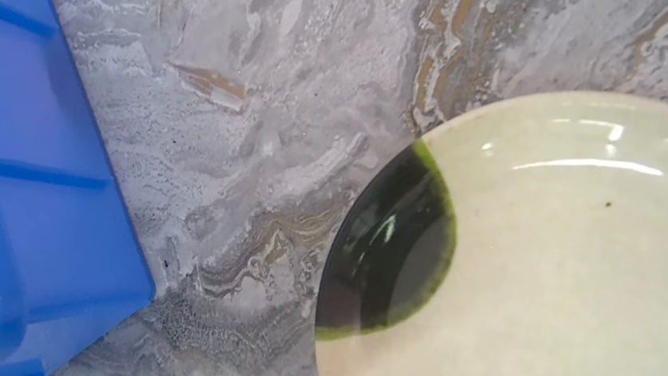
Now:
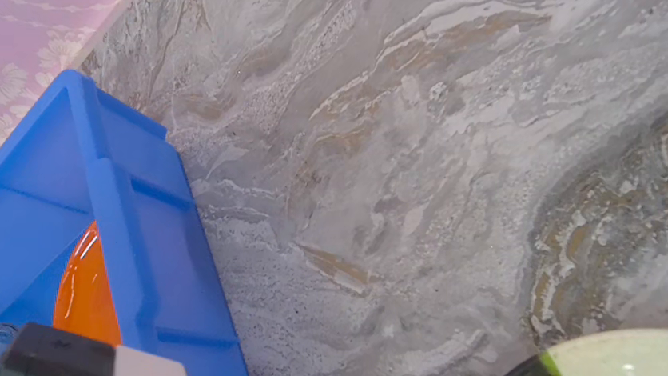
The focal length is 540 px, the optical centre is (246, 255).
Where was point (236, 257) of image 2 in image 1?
[110, 89]
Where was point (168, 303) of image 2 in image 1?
[9, 132]
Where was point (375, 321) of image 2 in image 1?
[254, 139]
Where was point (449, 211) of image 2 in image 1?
out of view
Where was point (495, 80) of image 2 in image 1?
out of view
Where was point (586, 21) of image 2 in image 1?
out of view
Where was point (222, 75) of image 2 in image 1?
out of view
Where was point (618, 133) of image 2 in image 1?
out of view
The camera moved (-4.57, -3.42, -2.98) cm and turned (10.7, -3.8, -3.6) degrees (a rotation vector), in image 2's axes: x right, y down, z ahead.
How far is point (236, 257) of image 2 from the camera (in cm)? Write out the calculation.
Same point in image 1: (110, 89)
Lens distortion: small, but non-square pixels can throw off triangulation
Depth by eye ≈ 34.9 cm
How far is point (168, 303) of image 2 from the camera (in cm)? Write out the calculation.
Same point in image 1: (9, 132)
Lens distortion: small, but non-square pixels can throw off triangulation
Depth by eye ≈ 28.5 cm
